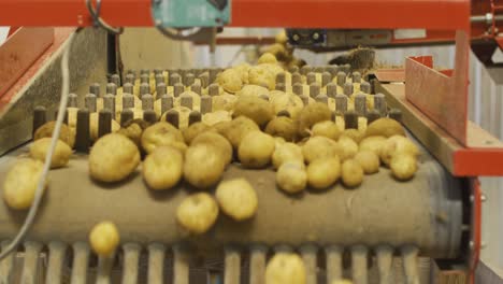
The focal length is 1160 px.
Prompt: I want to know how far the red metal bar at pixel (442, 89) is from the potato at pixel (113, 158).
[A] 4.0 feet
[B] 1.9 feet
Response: B

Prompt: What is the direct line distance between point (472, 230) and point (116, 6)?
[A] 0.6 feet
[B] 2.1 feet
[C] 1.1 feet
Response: B

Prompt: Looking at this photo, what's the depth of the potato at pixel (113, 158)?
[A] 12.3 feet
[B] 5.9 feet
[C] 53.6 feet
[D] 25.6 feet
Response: B

